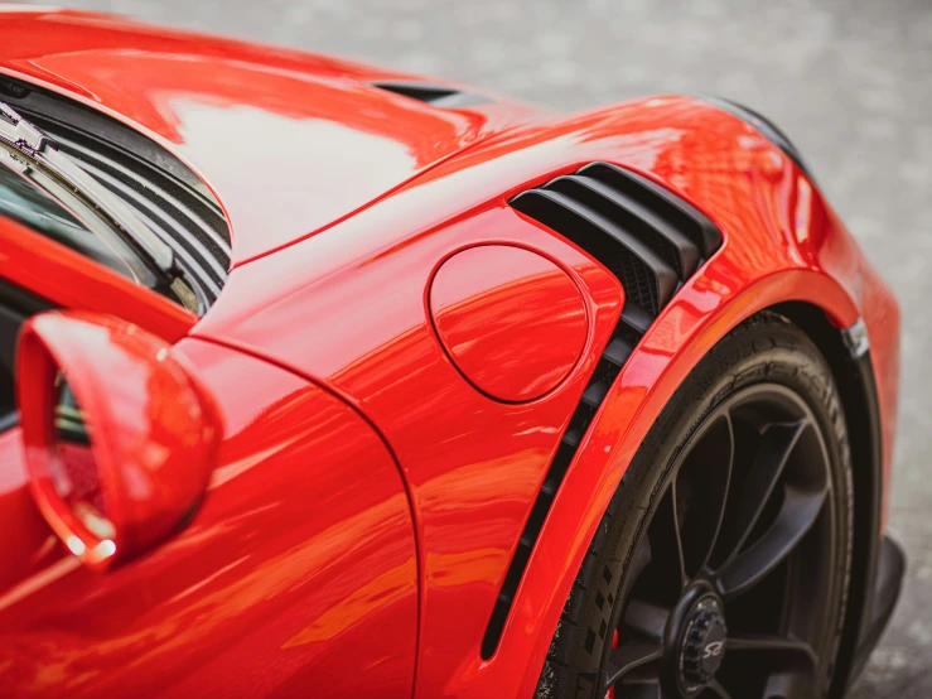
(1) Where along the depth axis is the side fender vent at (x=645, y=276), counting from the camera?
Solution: 1.479 m
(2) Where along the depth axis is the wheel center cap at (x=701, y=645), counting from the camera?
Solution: 1.597 m
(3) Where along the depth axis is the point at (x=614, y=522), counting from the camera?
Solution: 1.432 m
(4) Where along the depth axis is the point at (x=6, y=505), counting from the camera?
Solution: 1.134 m
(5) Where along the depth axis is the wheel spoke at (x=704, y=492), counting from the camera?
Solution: 1.633 m
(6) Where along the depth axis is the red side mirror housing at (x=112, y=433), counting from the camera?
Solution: 1.080 m
